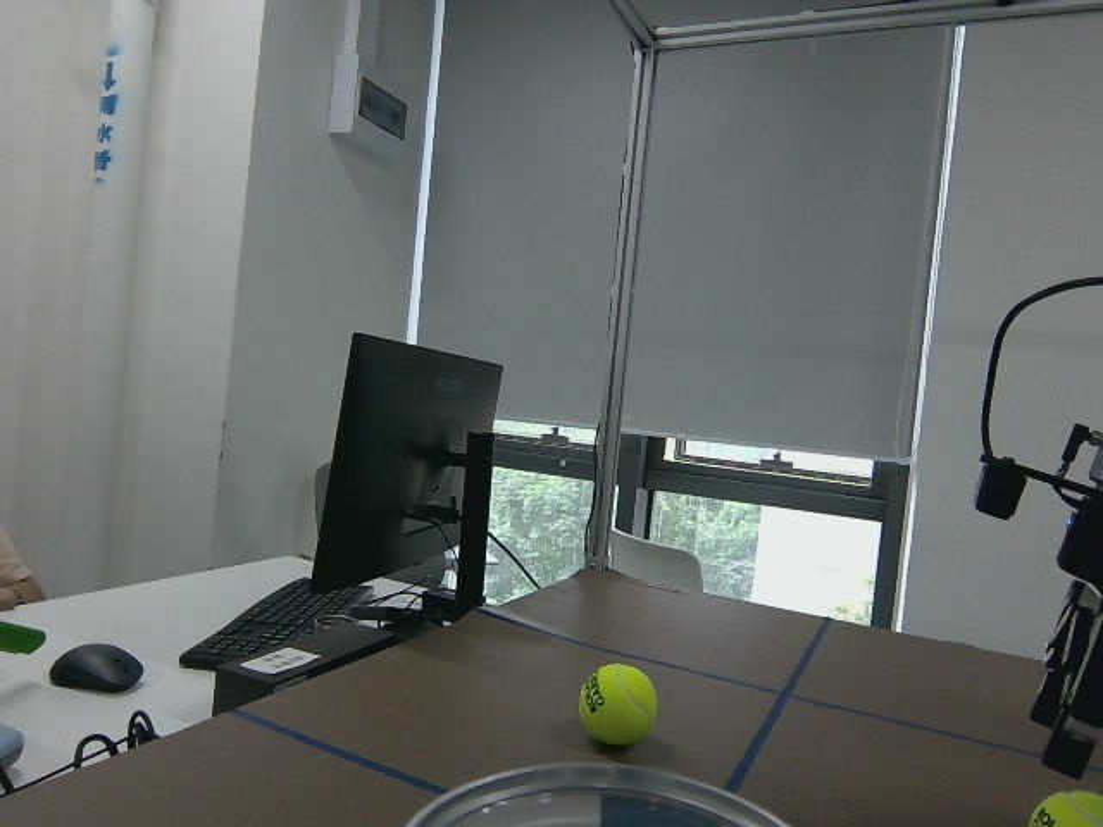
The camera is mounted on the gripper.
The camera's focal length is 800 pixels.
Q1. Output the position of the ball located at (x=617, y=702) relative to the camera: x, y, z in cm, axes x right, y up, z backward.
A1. (5.6, -24.1, -67.5)

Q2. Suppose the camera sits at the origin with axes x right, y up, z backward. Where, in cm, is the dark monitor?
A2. (-18.7, -0.8, -110.3)

